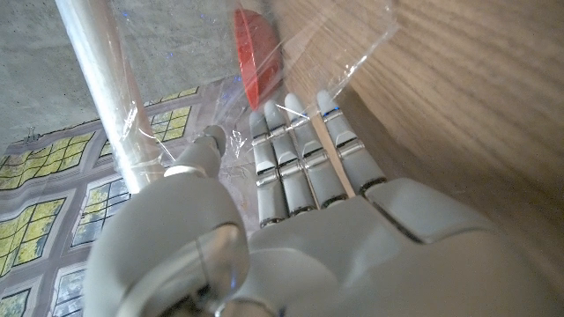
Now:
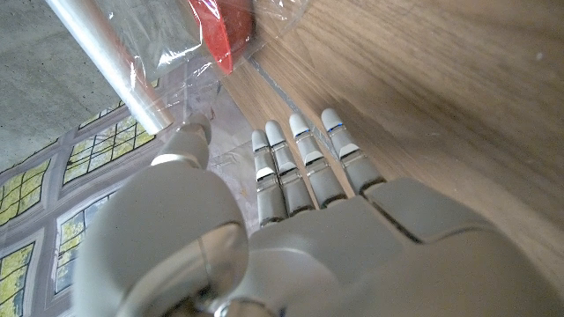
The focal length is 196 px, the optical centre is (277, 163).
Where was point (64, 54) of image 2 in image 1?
[129, 51]
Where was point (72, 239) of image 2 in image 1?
[96, 205]
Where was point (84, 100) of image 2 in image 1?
hidden
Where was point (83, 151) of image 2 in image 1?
hidden
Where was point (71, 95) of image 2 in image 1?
hidden
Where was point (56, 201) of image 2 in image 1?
[91, 168]
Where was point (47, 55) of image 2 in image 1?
hidden
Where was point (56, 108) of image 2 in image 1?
hidden
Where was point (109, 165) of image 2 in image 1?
hidden
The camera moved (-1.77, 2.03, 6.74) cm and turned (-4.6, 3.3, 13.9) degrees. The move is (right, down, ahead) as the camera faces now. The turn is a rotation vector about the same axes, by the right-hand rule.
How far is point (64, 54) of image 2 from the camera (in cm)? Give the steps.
Same point in image 1: (129, 51)
Lens distortion: small, but non-square pixels can throw off triangulation
Depth ≈ 67.3 cm
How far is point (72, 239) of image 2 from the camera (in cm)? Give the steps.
Same point in image 1: (96, 205)
Lens distortion: small, but non-square pixels can throw off triangulation
Depth ≈ 48.5 cm
